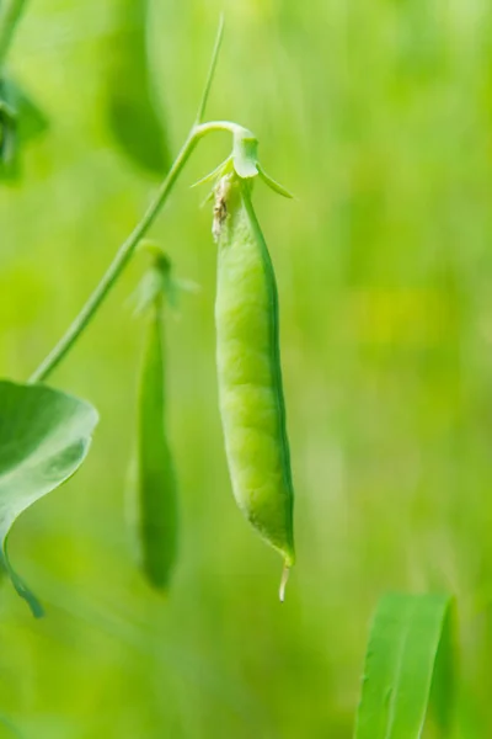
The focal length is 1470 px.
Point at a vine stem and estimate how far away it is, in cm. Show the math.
Position in the image: (140, 226)
Endpoints: (41, 381), (222, 19)
Size in pixels = √((222 − 41)² + (381 − 19)²) = 405 px
Real size ≈ 6.8 cm
Distance from the camera = focal length × real size / size in pixels = 1470 × 6.8 / 405 = 24.7 cm
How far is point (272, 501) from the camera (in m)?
0.229
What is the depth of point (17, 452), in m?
0.255
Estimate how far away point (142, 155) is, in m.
0.331
